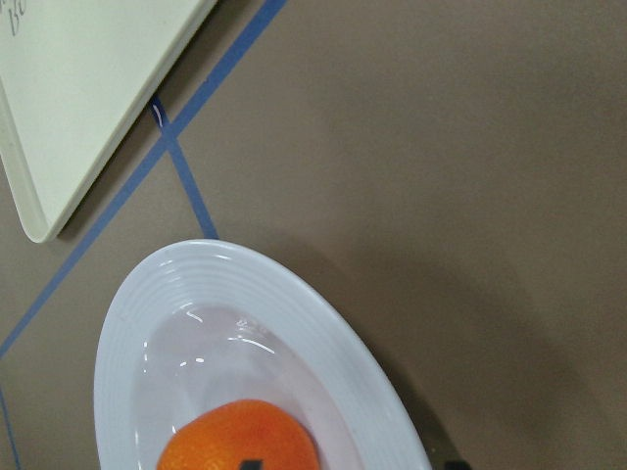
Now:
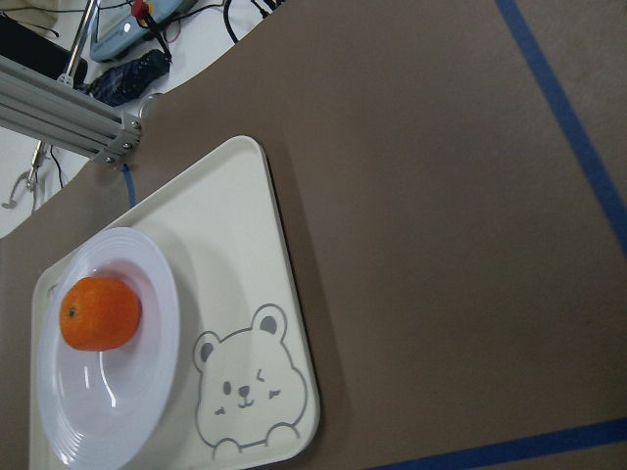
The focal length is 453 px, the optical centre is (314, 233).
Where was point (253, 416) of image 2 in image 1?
out of view
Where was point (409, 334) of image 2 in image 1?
out of view
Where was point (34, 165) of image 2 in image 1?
out of view
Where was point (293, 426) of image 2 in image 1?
out of view
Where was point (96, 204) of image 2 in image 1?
out of view
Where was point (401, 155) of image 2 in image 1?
out of view
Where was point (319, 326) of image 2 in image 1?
out of view
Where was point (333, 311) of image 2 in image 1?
out of view
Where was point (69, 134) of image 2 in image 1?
out of view
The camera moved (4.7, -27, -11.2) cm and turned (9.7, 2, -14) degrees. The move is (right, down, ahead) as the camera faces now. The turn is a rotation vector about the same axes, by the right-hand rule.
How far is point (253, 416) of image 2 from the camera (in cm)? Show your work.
Same point in image 1: out of view, so can't triangulate
Depth: about 34.5 cm
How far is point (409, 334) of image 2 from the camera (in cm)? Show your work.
Same point in image 1: out of view, so can't triangulate
Depth: about 29.0 cm
